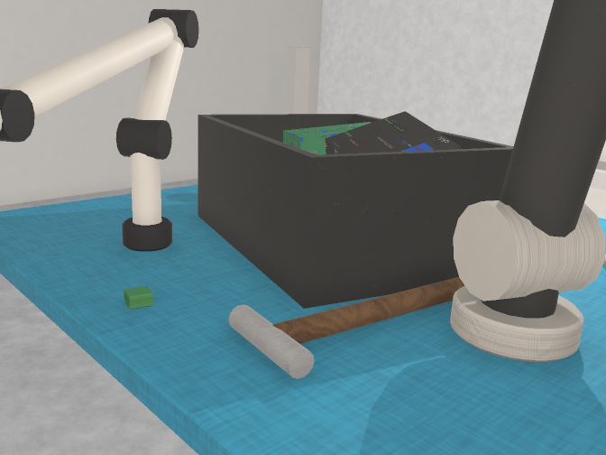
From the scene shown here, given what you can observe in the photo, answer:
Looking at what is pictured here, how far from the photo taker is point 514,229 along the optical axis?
0.540 meters

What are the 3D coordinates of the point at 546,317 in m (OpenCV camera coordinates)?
(0.238, 0.088, 0.583)

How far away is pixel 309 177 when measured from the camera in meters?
0.618

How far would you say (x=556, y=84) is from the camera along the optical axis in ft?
1.645

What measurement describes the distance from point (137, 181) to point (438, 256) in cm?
41.0

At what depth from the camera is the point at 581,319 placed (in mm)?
586

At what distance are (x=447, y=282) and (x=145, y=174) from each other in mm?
418

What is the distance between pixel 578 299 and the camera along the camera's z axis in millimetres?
724

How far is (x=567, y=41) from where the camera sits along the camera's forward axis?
0.487 meters

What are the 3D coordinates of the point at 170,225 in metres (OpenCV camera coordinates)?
(-0.187, -0.003, 0.834)

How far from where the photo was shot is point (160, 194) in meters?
0.821

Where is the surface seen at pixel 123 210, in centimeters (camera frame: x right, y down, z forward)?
(-30.9, -2.9, 100.9)

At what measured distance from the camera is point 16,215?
954mm

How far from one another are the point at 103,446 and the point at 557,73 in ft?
4.185

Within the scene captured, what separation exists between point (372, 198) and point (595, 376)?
0.280 metres

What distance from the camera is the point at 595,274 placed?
57.9 cm

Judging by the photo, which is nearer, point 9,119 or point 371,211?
point 9,119

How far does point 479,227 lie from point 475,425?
0.650ft

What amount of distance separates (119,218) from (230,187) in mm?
238
